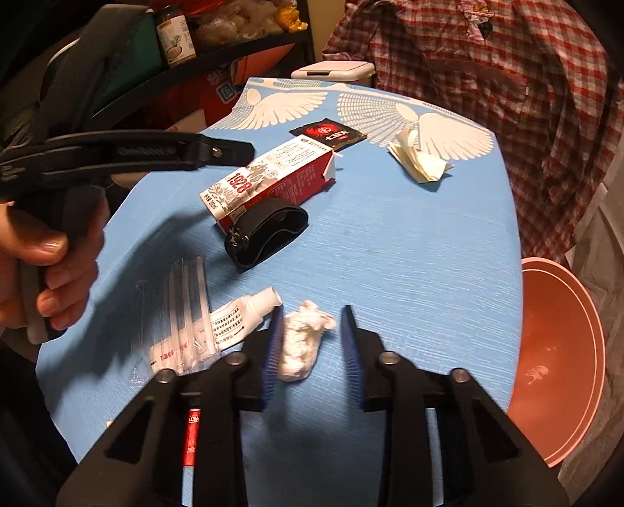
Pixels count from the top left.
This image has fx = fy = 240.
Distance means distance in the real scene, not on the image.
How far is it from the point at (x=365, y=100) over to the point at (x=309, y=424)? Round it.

44 centimetres

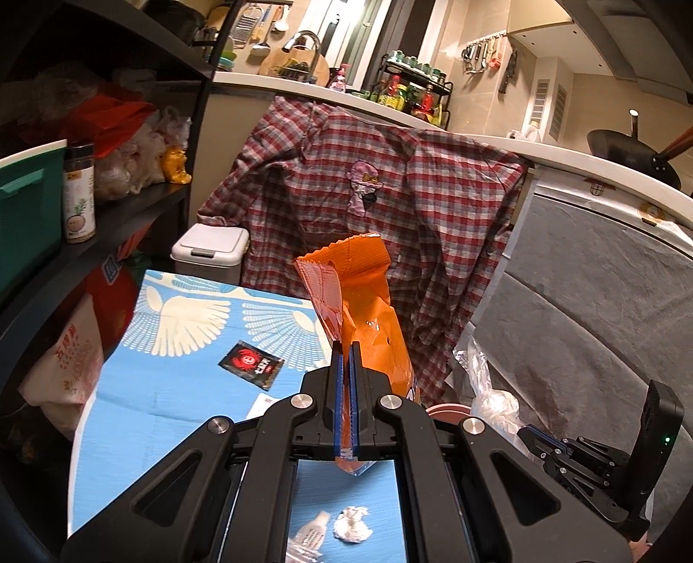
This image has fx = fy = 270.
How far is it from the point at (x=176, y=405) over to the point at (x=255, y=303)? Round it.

26 centimetres

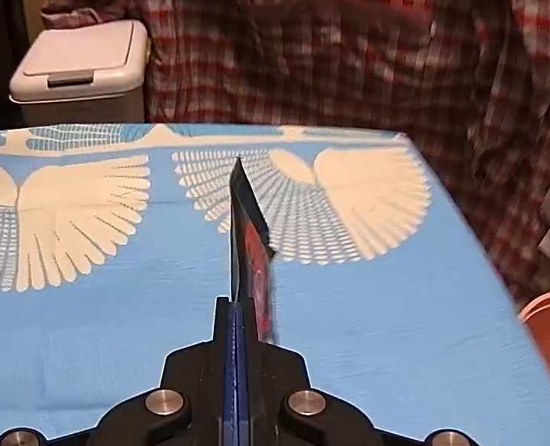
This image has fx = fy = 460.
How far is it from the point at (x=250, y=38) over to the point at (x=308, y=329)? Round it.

59 centimetres

